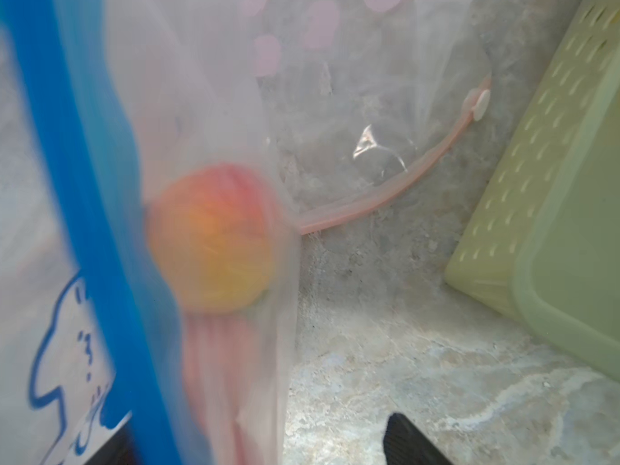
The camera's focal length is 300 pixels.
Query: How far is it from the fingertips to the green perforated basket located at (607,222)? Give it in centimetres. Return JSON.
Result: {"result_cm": 22.7}
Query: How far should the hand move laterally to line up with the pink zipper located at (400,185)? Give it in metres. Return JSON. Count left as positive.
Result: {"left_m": -0.082}
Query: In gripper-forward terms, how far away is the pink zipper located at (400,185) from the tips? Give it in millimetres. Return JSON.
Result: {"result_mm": 133}
